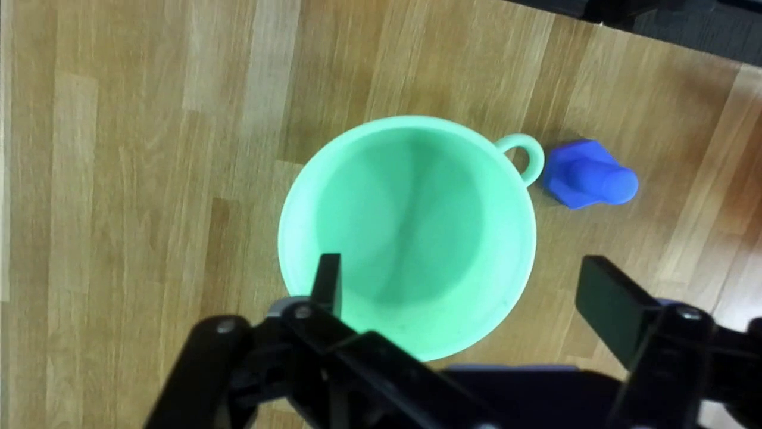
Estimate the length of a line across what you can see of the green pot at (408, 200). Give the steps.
Physical size ≈ 15.4 cm
Edges: (282, 211), (533, 259)
Apparent size = √((533 - 282)² + (259 - 211)²) = 256 px
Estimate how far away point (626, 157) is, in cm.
31.1
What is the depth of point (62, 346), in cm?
32.8
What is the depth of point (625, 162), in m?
0.312
